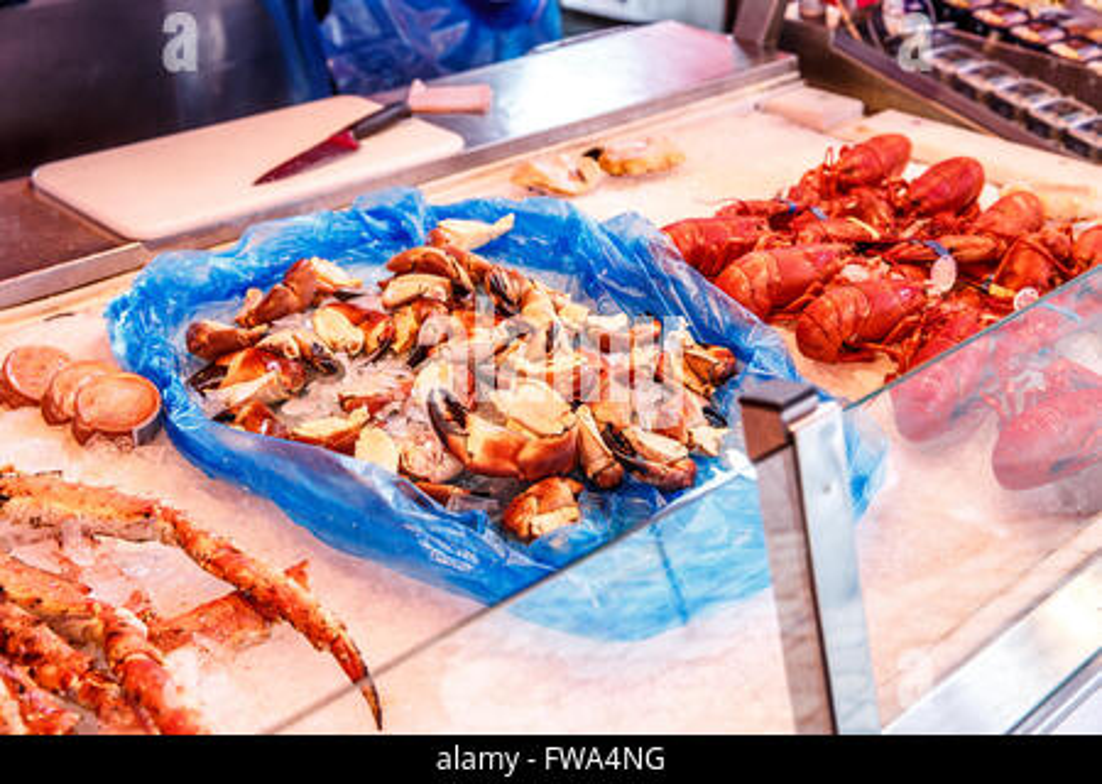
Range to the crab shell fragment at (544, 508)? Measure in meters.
About 1.48 m.
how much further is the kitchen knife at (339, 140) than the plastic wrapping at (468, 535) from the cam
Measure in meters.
About 0.67 m.
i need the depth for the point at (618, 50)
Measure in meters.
About 2.51 m.
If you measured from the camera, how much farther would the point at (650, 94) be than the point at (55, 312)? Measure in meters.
About 0.45 m.
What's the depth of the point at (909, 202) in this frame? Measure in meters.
About 2.02 m.
